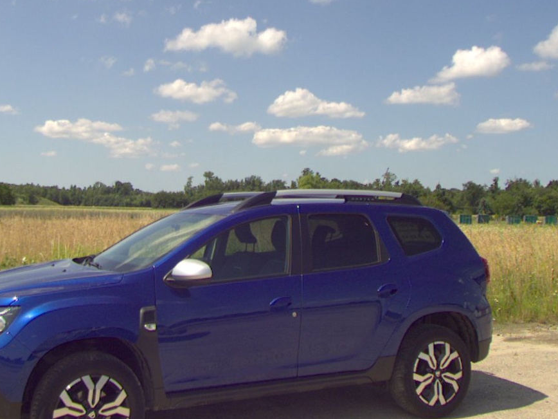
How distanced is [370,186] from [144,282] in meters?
2.13

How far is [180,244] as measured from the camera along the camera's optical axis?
4.17 meters

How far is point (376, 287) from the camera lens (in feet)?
15.5

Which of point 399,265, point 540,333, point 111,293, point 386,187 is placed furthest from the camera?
point 540,333

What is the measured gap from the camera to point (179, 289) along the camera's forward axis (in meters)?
4.08

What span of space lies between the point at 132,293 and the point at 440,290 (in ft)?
7.80

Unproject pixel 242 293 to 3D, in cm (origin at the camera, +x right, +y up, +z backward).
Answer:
(-25, -53, -423)

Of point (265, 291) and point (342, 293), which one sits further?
point (342, 293)

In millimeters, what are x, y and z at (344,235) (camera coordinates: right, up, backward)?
(612, -240, -6337)

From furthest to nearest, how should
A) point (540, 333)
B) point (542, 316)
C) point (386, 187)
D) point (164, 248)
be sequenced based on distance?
point (542, 316)
point (540, 333)
point (386, 187)
point (164, 248)

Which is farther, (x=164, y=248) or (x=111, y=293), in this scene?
(x=164, y=248)

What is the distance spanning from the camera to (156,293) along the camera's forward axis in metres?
3.98

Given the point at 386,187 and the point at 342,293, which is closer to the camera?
the point at 342,293

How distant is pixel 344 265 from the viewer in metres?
4.70

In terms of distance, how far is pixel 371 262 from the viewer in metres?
4.83

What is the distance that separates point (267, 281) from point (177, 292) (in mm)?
651

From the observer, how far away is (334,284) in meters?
4.59

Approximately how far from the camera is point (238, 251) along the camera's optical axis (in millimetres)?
5823

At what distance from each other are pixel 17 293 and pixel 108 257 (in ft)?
3.75

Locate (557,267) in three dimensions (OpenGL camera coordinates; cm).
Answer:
(466, -96, -1163)

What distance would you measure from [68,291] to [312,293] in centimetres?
168

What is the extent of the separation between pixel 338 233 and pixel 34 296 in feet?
11.6

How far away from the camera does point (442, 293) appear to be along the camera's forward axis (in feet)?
16.5
